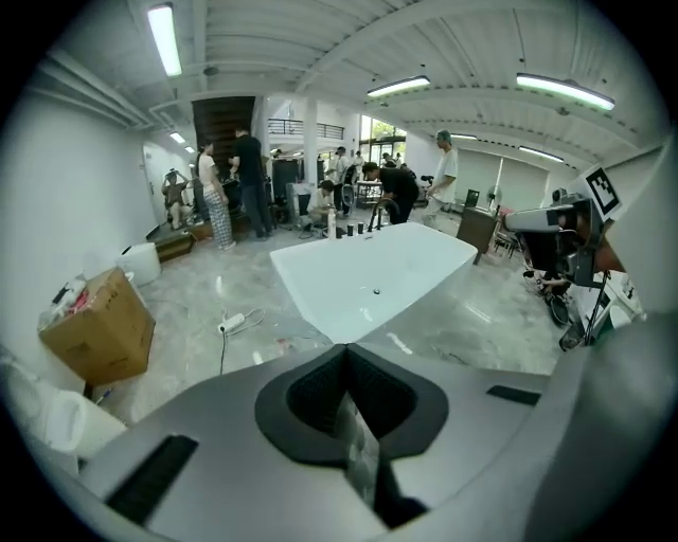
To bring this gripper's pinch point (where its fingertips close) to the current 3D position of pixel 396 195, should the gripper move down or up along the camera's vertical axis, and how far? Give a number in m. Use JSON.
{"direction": "up", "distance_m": 1.143}

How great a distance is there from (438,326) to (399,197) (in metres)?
1.835

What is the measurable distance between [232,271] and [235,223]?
137.0cm

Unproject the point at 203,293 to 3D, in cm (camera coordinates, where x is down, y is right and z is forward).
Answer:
(26.0, -142.5, 133.5)

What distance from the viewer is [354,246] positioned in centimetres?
112.0

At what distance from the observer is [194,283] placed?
1445 mm

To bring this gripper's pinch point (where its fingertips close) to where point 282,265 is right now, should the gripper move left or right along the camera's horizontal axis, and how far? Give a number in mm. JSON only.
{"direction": "left", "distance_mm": 334}

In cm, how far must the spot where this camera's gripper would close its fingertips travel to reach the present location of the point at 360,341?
43.1

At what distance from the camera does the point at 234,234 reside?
2.619m

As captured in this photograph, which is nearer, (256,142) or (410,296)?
(410,296)

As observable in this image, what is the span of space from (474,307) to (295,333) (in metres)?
1.692

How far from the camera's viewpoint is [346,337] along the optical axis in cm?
48.4

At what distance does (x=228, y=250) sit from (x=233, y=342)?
1682 millimetres

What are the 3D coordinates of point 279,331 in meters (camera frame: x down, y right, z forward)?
(0.471, -0.466, 1.093)

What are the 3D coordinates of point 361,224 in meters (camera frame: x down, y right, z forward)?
(-0.340, 0.154, 1.202)

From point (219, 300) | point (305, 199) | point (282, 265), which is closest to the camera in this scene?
point (282, 265)

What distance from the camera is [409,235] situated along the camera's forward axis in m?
1.352

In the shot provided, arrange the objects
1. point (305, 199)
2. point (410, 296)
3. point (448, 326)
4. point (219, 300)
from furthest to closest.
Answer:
1. point (305, 199)
2. point (219, 300)
3. point (448, 326)
4. point (410, 296)

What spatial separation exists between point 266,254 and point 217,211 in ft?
3.108

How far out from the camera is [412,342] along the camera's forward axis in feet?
3.411

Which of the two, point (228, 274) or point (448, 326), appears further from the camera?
point (228, 274)

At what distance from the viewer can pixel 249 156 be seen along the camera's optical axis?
1.709m

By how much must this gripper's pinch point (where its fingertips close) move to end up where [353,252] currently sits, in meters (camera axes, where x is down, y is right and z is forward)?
(-0.165, 0.070, 0.978)

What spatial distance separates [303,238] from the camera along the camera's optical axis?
2528 millimetres

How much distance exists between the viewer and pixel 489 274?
1.796 meters

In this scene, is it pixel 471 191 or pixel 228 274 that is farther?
pixel 471 191

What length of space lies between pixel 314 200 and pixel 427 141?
14.452 ft
